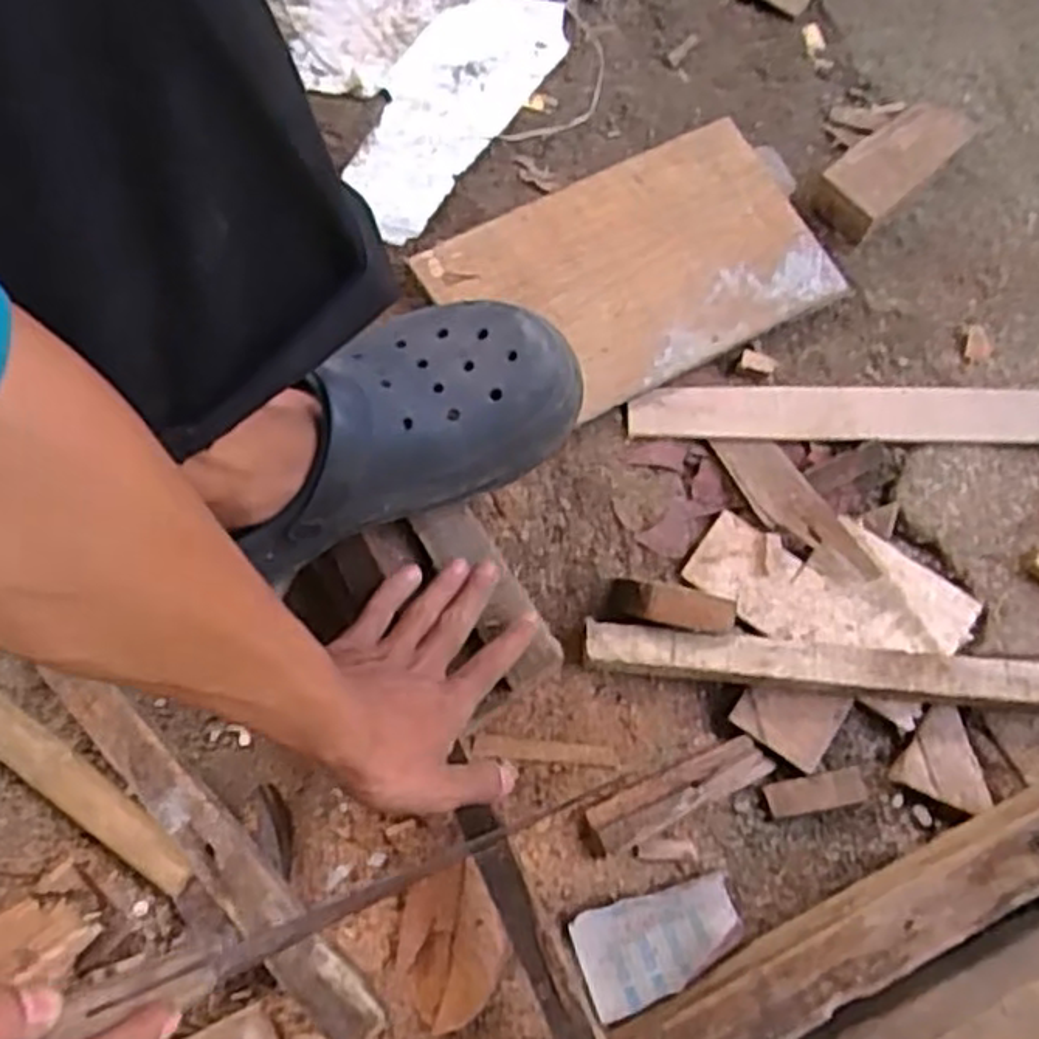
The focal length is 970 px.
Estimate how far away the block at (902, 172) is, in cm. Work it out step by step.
Opposite edges: (824, 222), (949, 108)
Physical size ≈ 12.6 cm
Size in the image = sqrt((949 - 824)^2 + (222 - 108)^2) = 169 px
Distance from the camera = focal length * physical size / size in the image = 970 * 12.6 / 169 = 72.3 cm
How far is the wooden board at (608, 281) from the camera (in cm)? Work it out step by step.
Opposite edges: (434, 301), (754, 147)
Physical size ≈ 25.7 cm
Size in the image = sqrt((754 - 434)^2 + (301 - 147)^2) = 355 px
Distance from the camera = focal length * physical size / size in the image = 970 * 25.7 / 355 = 70.2 cm
